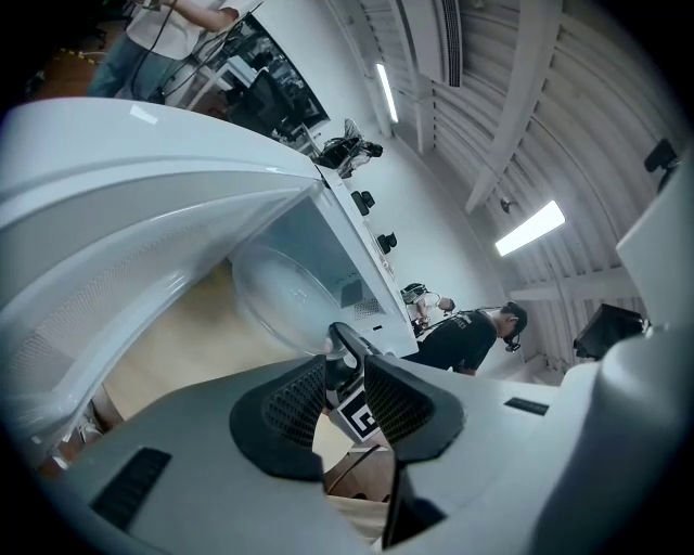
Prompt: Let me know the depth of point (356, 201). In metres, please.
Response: 2.922 metres

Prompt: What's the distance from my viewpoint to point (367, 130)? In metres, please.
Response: 3.466 metres

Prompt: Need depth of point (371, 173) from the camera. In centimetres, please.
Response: 338.4 centimetres

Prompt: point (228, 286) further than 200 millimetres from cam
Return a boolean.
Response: true

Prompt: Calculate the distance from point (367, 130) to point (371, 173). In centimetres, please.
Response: 152.4 centimetres

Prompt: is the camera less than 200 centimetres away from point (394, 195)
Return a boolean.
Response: false

